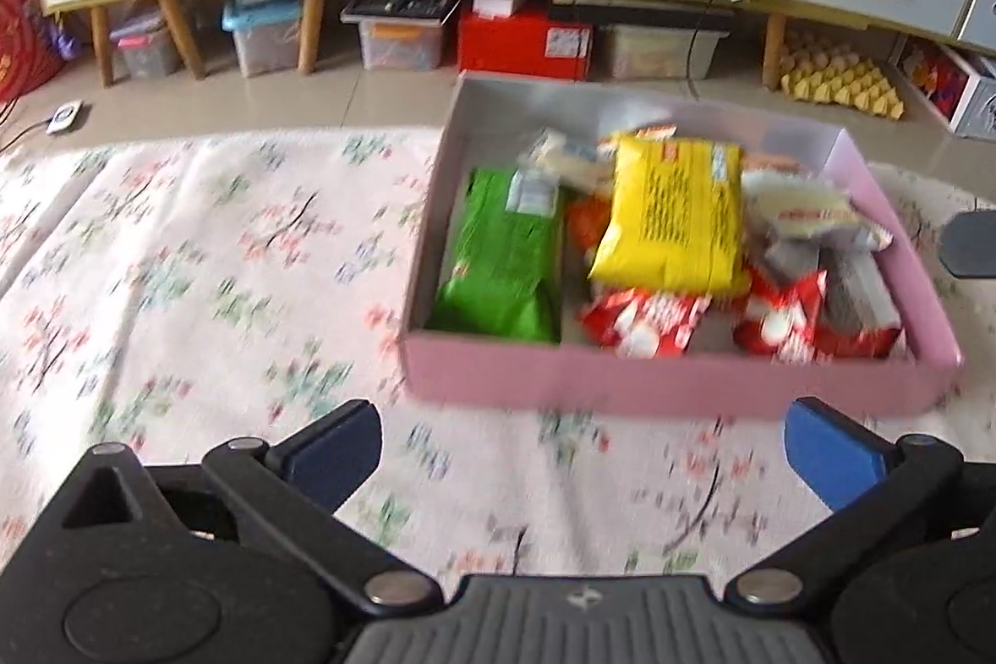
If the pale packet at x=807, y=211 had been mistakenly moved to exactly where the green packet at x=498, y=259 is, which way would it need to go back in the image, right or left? right
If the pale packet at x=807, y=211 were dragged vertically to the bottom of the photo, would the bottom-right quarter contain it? yes
